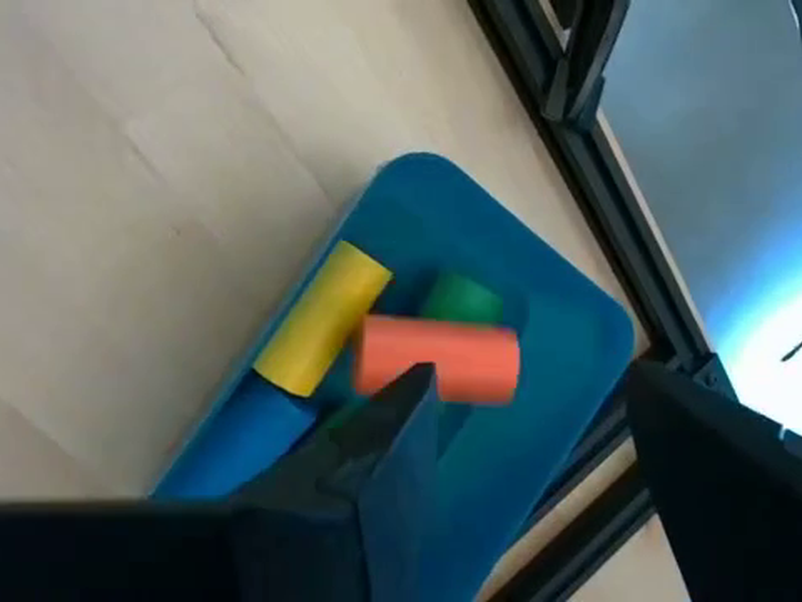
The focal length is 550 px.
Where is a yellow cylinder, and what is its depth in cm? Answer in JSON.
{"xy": [351, 278], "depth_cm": 20.5}
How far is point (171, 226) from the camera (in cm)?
21.1
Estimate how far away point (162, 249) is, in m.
0.211
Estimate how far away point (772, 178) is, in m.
1.531
